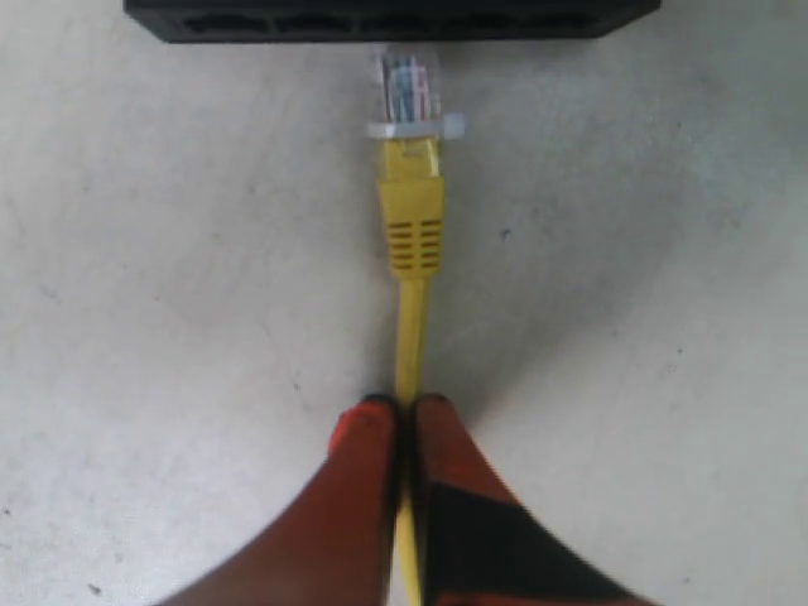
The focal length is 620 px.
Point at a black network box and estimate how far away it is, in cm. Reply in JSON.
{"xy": [174, 19], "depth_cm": 9.9}
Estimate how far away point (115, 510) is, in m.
0.124
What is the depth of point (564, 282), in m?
0.128
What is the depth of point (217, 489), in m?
0.126
